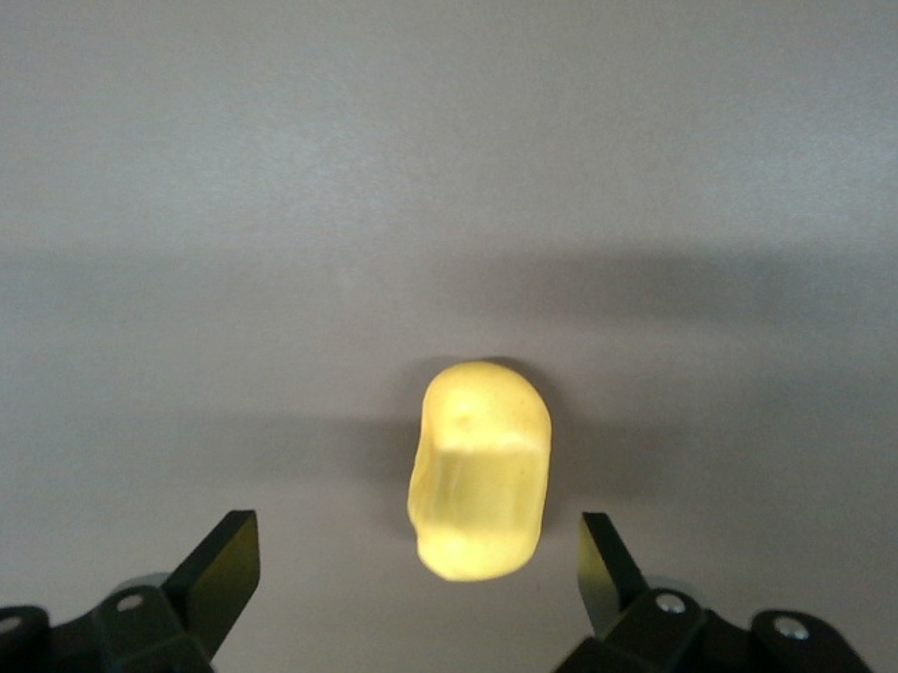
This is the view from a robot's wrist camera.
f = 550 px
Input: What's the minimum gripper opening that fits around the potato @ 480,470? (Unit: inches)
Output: About 2.2 in
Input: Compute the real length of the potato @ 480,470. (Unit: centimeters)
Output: About 9.1 cm
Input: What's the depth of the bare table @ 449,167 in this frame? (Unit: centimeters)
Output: About 23.4 cm
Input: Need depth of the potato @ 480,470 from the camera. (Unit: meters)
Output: About 0.216 m
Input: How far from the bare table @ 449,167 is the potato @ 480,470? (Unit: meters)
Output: About 0.128 m
